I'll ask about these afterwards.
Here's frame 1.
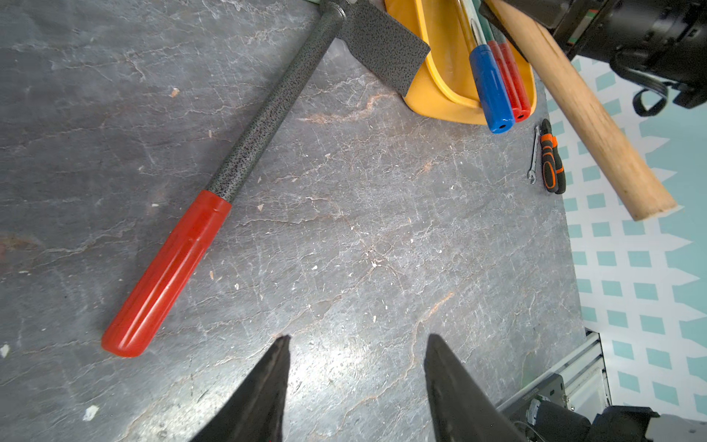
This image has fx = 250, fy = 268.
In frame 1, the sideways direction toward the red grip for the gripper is left.
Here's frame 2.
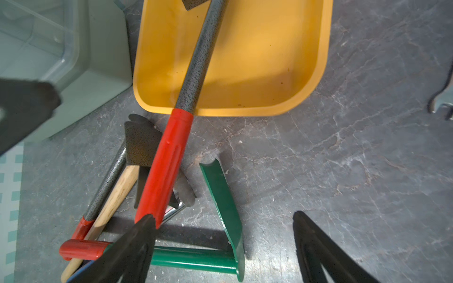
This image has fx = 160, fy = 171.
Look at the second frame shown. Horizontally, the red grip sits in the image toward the left.
